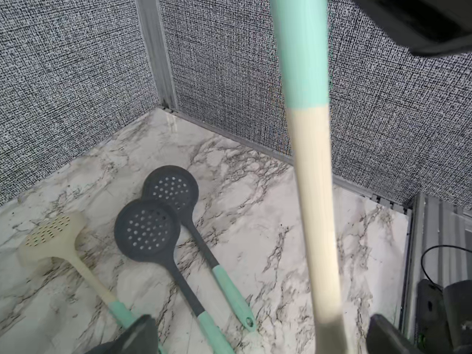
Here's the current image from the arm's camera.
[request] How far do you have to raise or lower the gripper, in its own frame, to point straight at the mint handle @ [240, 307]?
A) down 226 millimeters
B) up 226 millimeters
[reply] A
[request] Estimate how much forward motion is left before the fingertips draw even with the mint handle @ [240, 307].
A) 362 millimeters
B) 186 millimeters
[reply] B
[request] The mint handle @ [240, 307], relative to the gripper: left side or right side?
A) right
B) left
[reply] B
